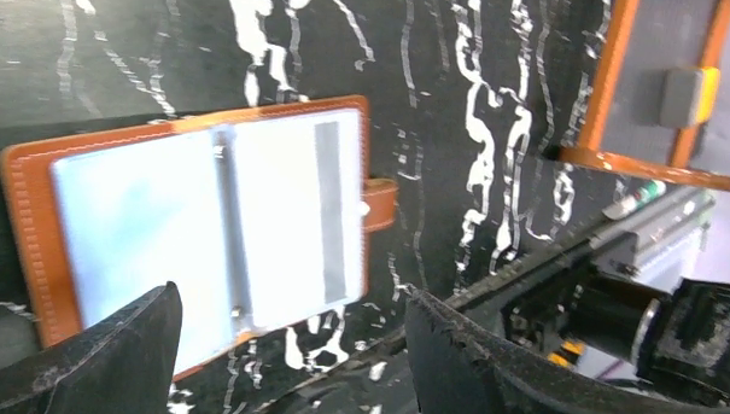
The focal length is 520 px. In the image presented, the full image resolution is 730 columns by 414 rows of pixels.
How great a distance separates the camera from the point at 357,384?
0.999 ft

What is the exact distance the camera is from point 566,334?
448 millimetres

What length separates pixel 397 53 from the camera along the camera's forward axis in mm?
265

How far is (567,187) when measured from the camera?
0.418 m

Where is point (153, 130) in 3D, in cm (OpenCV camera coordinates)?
(-7.3, -2.6, 17.5)

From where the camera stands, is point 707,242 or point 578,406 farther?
point 707,242

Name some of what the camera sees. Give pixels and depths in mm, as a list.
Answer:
- holder [290,303]: 232 mm

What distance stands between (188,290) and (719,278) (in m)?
0.670

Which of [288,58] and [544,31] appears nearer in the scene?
[288,58]

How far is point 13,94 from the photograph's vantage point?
153 millimetres

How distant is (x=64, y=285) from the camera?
6.27 inches

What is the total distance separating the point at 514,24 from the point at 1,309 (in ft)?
0.988

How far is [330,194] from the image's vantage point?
0.766 feet

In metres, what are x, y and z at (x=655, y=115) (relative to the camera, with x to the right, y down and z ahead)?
(0.229, -0.072, 0.451)

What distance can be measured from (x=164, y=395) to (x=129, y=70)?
0.113m

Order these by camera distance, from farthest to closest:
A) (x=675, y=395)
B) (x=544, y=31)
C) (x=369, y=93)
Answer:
(x=675, y=395), (x=544, y=31), (x=369, y=93)

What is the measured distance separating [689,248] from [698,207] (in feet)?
0.165

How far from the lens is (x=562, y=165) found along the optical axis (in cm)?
40.3
